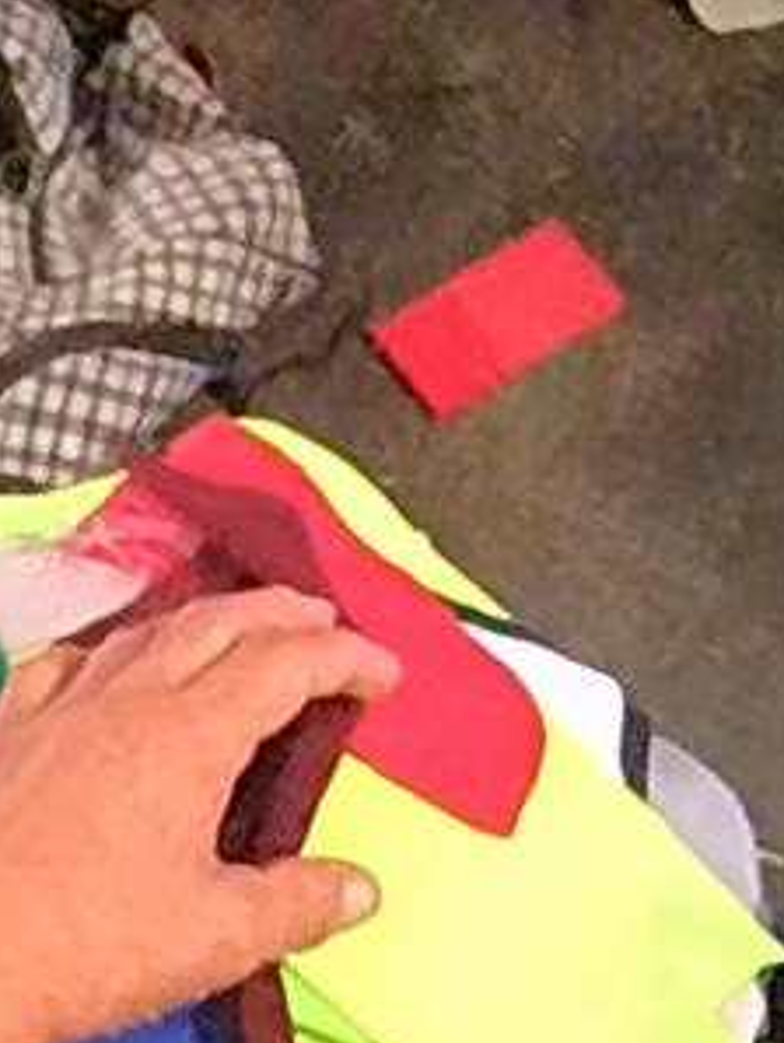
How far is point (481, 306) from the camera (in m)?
1.107
